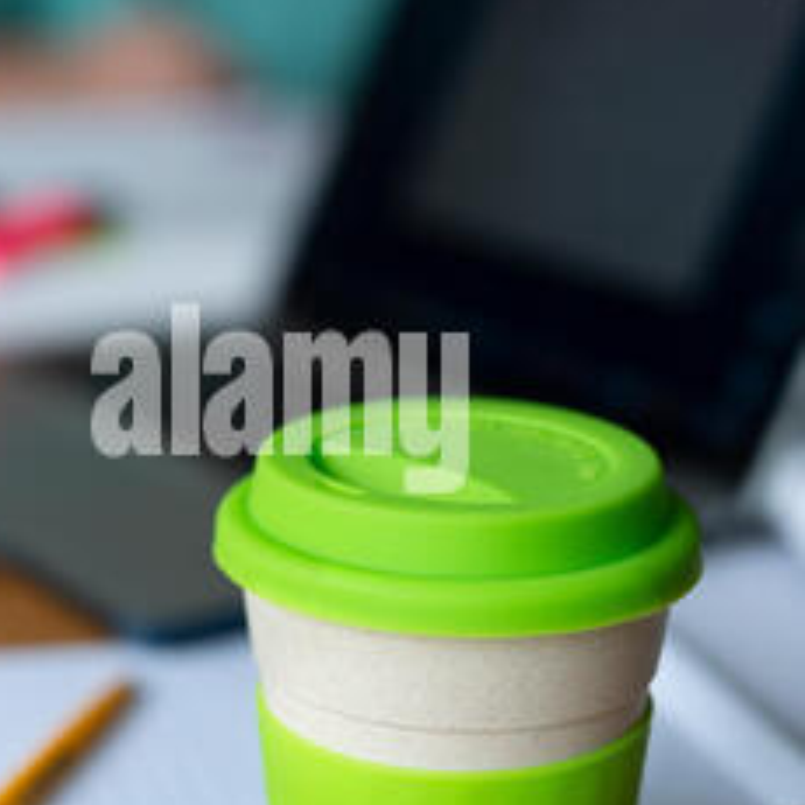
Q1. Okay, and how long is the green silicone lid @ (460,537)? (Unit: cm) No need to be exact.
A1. roughly 10 centimetres

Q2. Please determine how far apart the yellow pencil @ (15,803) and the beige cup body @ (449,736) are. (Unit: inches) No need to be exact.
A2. roughly 6 inches

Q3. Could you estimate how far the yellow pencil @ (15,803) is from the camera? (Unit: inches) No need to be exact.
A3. roughly 30 inches

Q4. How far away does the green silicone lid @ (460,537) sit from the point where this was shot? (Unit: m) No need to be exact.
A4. roughly 0.63 metres

